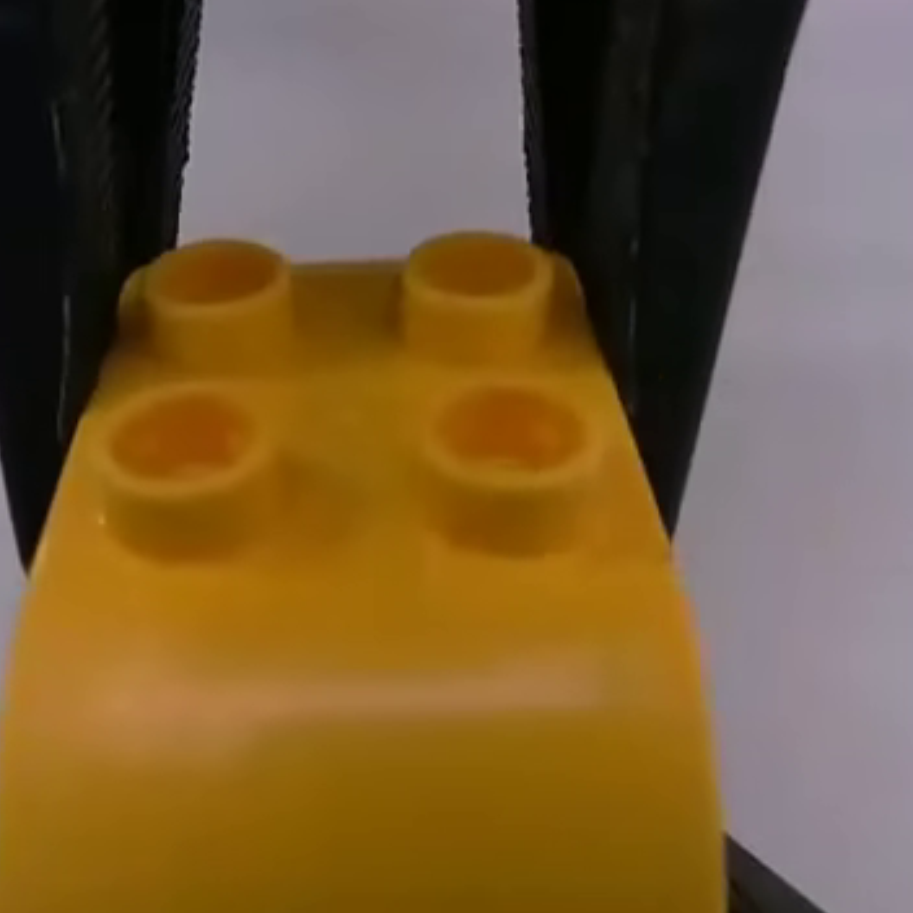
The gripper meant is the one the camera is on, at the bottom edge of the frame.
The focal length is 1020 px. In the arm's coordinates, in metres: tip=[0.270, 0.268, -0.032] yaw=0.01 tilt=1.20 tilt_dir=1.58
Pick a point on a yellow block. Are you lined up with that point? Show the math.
Yellow block: pixel (359, 820)
Going straight down, the gripper lands at: (337, 888)
Gap right in the picture ≈ 0.001 m
Gap up in the picture ≈ -0.017 m, ignoring height (the point only appears above the landing spot because of the viewpoint)
Picture right, in the arm's axes = (cos(yaw), sin(yaw)) = (cos(0.01), sin(0.01)) = (1.000, 0.010)
Picture up, in the arm's axes = (-sin(yaw), cos(yaw)) = (-0.010, 1.000)
Move = gap right × picture right + gap up × picture up = 0.001 × (1.000, 0.010) + (-0.017) × (-0.010, 1.000) = (0.001, -0.017) m
New position = tip + move = (0.270, 0.268) + (0.001, -0.017) = (0.271, 0.251) m
Length of the move = √(0.001² + (-0.017)²) = 0.017 m
Lined up (within 0.02 m)? 0.017 < 0.02, so yes
